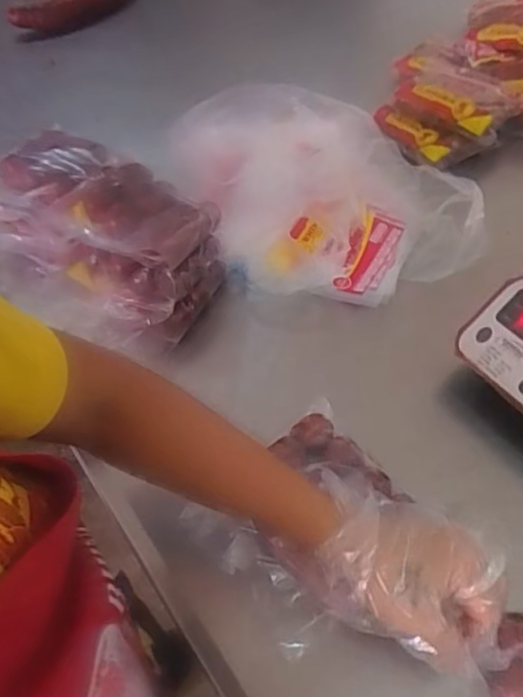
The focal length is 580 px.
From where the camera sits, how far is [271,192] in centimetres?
65.4

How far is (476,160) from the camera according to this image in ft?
2.637

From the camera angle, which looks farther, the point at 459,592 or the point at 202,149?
the point at 202,149

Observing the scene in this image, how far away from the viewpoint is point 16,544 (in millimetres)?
252

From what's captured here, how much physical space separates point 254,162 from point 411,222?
0.635 feet

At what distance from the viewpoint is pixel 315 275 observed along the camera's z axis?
617 millimetres

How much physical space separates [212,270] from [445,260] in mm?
259

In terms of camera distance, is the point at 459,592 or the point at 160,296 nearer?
the point at 459,592

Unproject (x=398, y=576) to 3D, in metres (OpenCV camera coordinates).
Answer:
(0.084, 0.139, 0.357)

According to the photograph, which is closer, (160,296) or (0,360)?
(0,360)

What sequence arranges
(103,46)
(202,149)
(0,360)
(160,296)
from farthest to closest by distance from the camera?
(103,46), (202,149), (160,296), (0,360)

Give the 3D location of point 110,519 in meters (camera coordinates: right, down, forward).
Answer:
(-0.125, 0.142, 0.476)

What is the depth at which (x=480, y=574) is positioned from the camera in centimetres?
36.3

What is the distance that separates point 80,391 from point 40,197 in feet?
0.984

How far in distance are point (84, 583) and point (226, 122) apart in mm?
567

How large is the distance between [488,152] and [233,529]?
0.619m

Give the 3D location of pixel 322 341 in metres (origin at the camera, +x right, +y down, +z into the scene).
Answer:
(0.061, -0.007, 0.591)

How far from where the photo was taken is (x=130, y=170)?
596 millimetres

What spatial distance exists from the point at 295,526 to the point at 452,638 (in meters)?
0.113

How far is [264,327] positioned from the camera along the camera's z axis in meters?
0.610

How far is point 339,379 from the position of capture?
1.837 ft

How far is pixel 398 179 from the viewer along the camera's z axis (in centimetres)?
66.6

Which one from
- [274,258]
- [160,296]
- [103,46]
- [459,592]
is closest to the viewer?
[459,592]
